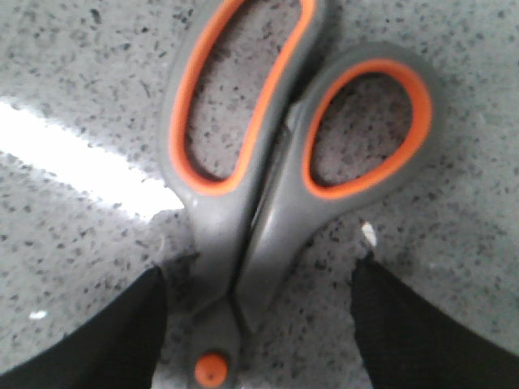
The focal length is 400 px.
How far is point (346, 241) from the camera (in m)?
0.129
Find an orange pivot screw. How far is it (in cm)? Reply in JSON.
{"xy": [209, 369], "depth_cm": 12.3}
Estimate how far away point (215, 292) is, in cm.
12.0
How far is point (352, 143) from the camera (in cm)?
12.3
